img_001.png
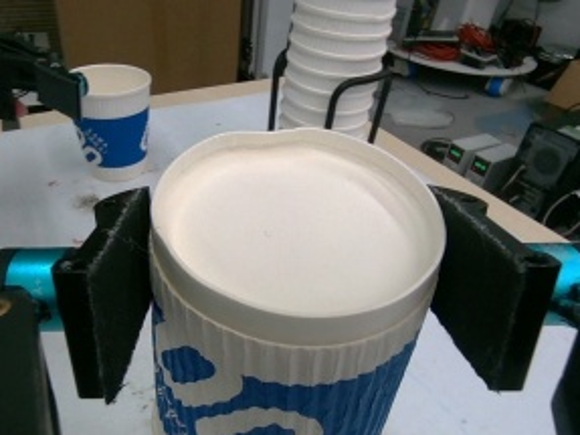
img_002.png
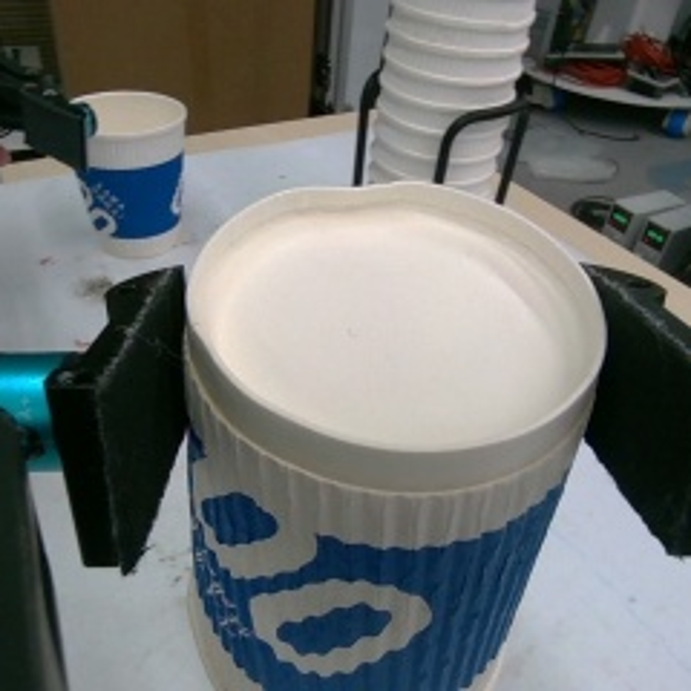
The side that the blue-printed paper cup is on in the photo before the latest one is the left.
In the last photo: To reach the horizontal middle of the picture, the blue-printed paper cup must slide right.
